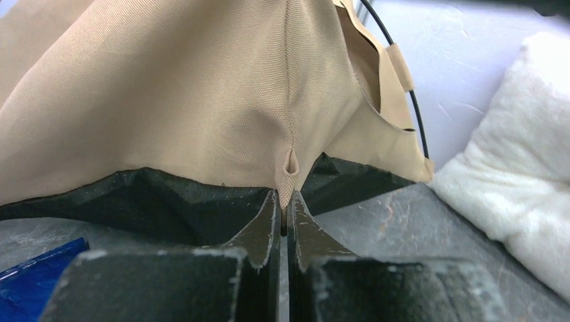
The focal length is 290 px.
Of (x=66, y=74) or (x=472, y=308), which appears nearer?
(x=472, y=308)

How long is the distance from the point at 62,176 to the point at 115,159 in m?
0.054

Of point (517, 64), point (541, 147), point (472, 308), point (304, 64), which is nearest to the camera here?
point (472, 308)

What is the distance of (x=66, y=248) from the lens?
0.295m

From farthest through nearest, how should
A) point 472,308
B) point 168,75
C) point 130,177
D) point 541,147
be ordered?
point 541,147
point 130,177
point 168,75
point 472,308

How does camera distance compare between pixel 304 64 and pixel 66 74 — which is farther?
pixel 66 74

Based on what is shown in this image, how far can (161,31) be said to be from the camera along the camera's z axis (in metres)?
0.169

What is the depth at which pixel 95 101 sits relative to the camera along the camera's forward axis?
193 millimetres

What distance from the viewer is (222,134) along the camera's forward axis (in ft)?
0.574

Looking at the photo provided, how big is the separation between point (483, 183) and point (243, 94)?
1.647 feet

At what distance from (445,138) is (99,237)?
65.6 cm

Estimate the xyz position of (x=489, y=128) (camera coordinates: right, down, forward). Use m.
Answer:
(0.347, -0.058, 0.499)

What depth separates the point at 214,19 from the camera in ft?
0.527

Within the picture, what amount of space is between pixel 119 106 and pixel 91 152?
5.7cm

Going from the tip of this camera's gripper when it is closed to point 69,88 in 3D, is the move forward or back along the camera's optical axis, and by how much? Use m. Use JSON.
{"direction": "forward", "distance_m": 0.040}

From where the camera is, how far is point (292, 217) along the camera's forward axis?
107 mm

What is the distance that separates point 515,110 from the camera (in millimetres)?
457

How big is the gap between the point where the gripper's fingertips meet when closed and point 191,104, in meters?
0.091

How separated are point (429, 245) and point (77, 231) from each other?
1.593 feet

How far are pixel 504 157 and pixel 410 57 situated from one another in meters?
0.315

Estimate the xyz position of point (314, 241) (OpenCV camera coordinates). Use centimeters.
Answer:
(0.7, 2.3, 8.3)

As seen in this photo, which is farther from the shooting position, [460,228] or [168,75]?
[460,228]

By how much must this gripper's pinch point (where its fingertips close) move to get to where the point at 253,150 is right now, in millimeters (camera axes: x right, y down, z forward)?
(-19, -25, 17)

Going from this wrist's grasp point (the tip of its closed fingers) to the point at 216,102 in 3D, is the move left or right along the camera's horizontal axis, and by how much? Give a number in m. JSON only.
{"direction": "left", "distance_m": 0.042}

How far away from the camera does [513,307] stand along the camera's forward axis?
0.394 metres

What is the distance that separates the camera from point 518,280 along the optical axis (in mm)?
439

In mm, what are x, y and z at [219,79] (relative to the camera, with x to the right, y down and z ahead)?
(-41, -48, 170)
